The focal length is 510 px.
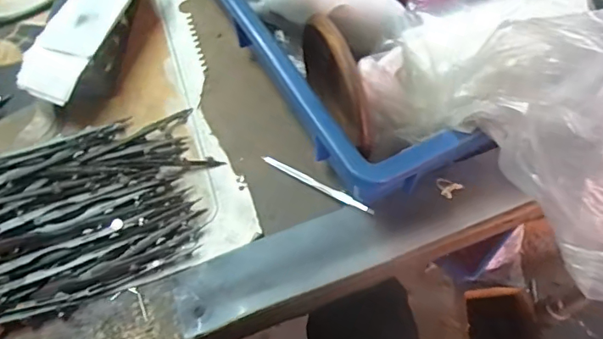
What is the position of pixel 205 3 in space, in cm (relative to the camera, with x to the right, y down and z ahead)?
(-10.1, -17.4, 53.3)

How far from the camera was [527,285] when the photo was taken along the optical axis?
1018 millimetres

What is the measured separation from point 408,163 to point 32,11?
42.1 cm

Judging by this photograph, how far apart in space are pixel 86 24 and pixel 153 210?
188 millimetres

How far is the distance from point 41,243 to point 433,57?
32.1 centimetres

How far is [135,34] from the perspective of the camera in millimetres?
503

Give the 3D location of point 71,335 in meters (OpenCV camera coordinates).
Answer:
(-0.165, 0.119, 0.362)

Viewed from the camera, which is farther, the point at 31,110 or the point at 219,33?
the point at 219,33

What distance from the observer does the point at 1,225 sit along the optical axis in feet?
1.202

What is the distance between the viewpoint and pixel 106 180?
15.56 inches

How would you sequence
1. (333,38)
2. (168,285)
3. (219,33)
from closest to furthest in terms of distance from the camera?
(333,38) < (168,285) < (219,33)

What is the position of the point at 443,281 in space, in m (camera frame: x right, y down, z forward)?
(0.290, 0.230, 1.037)

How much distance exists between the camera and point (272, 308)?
0.372 meters

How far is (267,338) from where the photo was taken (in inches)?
37.24

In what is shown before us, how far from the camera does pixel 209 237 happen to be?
0.400 m

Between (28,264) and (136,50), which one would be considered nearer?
(28,264)

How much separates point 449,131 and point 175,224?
0.217 meters

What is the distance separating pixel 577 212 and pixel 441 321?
785mm

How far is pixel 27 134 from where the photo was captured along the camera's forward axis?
1.484 feet

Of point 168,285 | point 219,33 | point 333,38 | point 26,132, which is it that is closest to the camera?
point 333,38

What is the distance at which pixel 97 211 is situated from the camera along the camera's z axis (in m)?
0.385

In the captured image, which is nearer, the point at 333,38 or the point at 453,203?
the point at 333,38

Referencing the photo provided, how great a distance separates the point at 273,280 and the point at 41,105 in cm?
26.7
